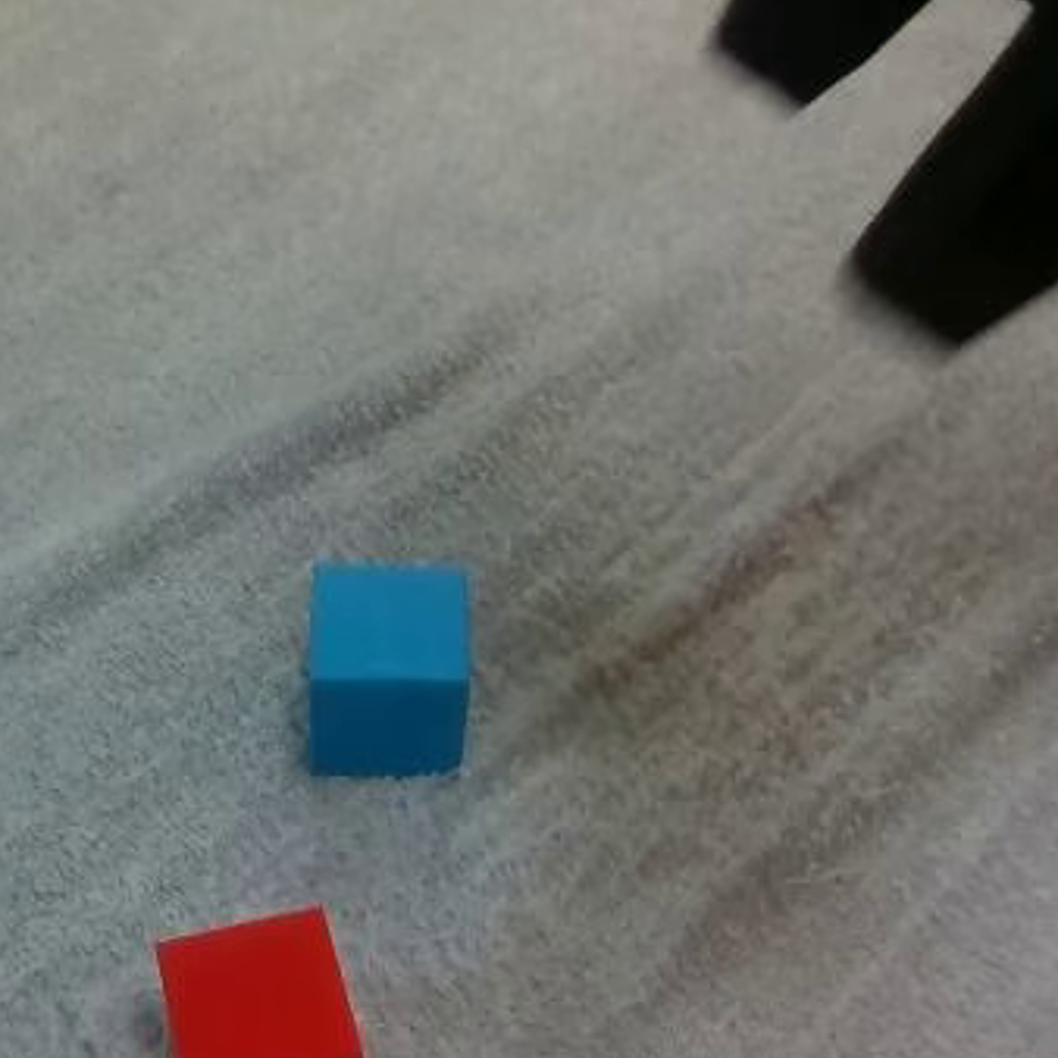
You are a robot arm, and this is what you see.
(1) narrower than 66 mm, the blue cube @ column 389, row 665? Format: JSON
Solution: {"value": true}
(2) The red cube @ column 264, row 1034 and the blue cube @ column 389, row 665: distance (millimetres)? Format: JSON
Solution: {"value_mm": 100}
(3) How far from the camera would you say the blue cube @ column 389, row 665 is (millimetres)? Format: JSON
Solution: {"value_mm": 447}
